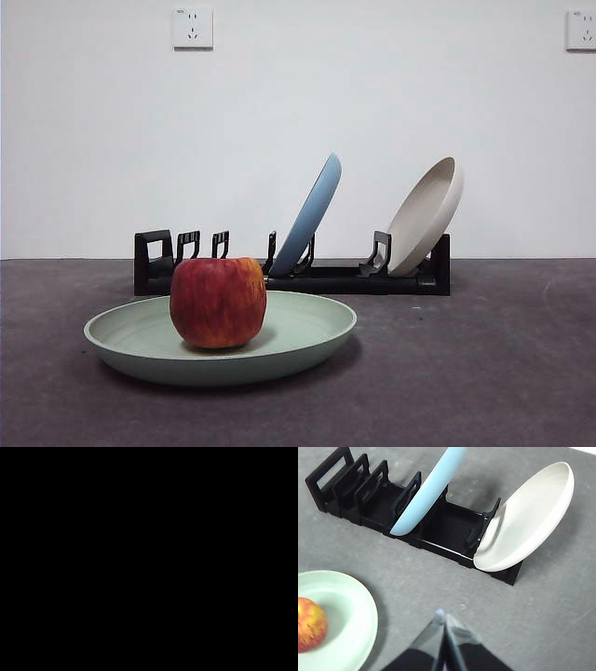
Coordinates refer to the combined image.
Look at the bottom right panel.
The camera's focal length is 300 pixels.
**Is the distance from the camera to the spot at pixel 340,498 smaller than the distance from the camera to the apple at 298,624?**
no

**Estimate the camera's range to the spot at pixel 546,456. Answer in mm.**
I'd say 696 millimeters.

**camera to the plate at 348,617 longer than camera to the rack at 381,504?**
no

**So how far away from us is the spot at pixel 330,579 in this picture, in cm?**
The camera is 48.5 centimeters from the spot at pixel 330,579.

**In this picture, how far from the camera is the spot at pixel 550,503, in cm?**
About 41.5 centimeters.

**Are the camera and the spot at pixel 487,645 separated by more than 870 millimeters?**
no

